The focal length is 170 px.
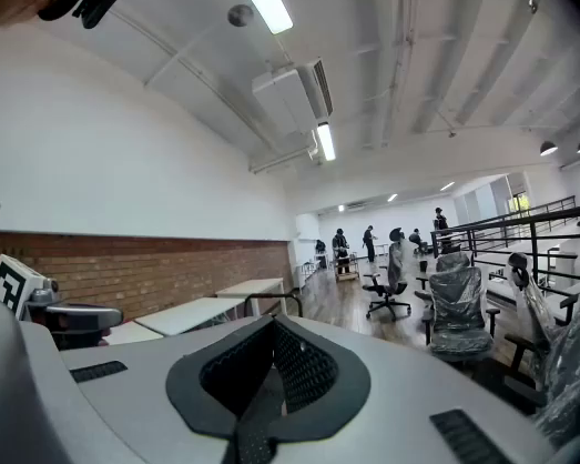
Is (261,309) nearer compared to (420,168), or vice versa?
(261,309)

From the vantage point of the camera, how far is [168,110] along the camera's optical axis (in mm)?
1368

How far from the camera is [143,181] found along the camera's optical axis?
1.109m

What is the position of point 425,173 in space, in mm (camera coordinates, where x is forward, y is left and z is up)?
(3355, -3261, 1395)

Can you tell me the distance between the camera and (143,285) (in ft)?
3.514

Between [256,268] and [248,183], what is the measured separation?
152.3 centimetres

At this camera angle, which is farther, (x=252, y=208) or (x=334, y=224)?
(x=334, y=224)

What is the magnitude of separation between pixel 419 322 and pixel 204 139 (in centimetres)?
363.8

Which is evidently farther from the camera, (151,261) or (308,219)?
(308,219)

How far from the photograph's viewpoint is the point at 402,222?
203.49 inches

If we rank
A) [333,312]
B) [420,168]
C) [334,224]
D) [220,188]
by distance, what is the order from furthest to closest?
[334,224], [420,168], [333,312], [220,188]

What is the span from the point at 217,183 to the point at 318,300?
2.901 metres

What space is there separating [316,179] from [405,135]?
259.5cm

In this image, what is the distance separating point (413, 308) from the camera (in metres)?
2.041

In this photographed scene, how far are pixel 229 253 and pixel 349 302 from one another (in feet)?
7.580

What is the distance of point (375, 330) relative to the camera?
5.836ft

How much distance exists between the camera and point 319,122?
7.133 feet

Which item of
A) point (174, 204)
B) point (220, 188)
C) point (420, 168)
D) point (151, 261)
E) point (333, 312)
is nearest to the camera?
point (151, 261)

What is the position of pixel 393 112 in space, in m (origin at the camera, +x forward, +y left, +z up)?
(2.522, -1.969, 2.223)

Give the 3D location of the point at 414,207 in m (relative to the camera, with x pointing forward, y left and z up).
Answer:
(5.062, -4.254, 0.862)

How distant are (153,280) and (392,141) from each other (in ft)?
17.336

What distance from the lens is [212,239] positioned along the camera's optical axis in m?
1.866

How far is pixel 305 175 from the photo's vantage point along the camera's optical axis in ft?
14.742
